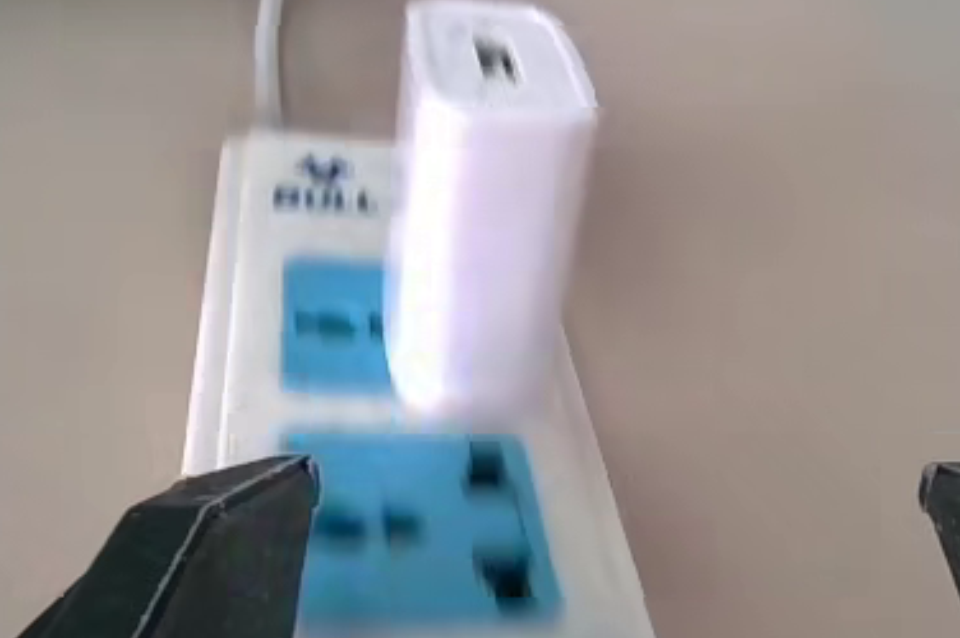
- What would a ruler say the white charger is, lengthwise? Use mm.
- Approximately 66 millimeters.
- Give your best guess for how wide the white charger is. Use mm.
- Approximately 26 millimeters.
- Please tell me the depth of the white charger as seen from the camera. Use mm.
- Approximately 135 millimeters.
